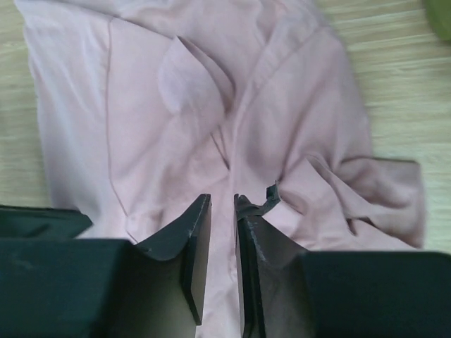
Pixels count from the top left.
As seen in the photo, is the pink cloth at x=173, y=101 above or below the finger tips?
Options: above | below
above
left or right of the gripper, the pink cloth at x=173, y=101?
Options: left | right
left
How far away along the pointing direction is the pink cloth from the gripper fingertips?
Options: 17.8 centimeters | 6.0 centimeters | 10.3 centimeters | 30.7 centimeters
10.3 centimeters
